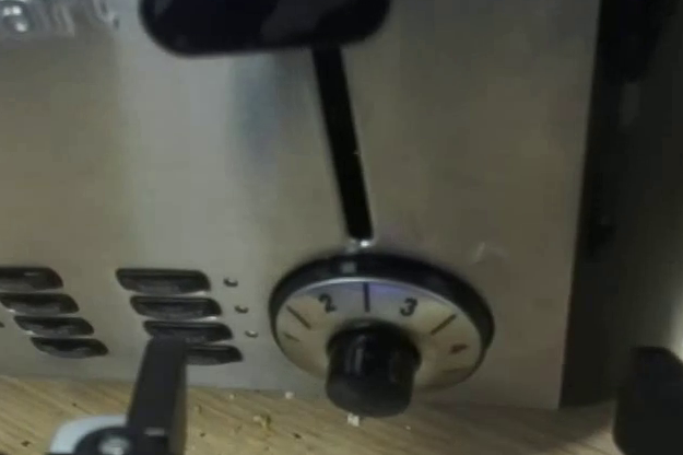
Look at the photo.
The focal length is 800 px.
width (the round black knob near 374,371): 0.8 inches
